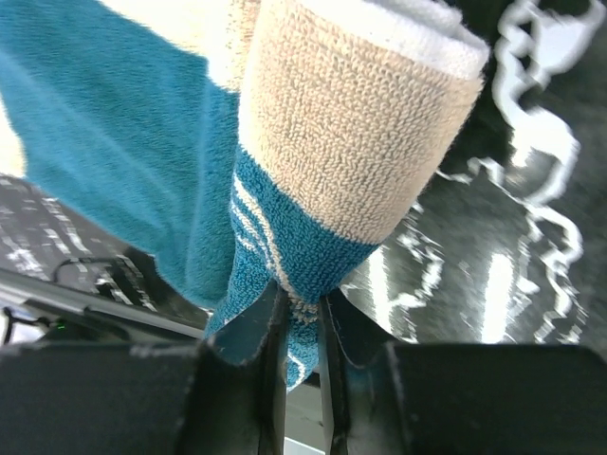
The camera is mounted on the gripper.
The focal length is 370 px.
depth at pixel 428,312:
20cm
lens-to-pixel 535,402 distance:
3cm
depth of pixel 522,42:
11cm
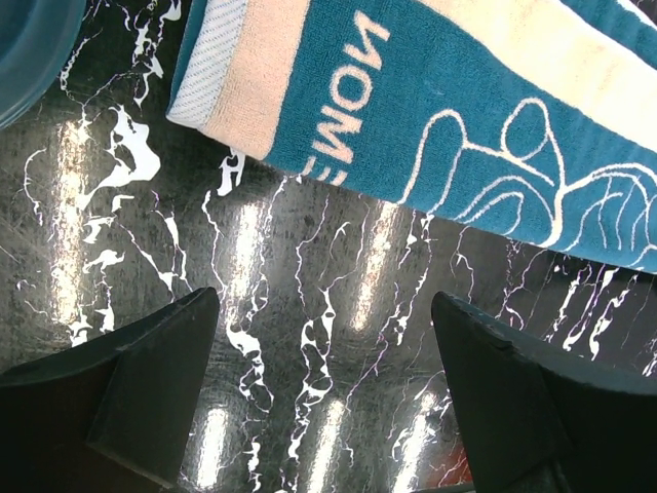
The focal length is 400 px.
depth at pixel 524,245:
34cm
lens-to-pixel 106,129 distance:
21cm
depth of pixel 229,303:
26cm
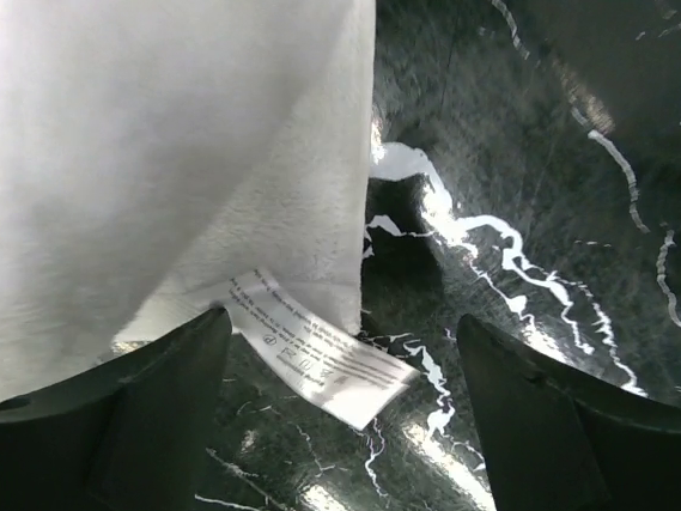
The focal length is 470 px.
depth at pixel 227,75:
13cm
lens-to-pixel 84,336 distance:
16cm
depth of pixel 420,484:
20cm
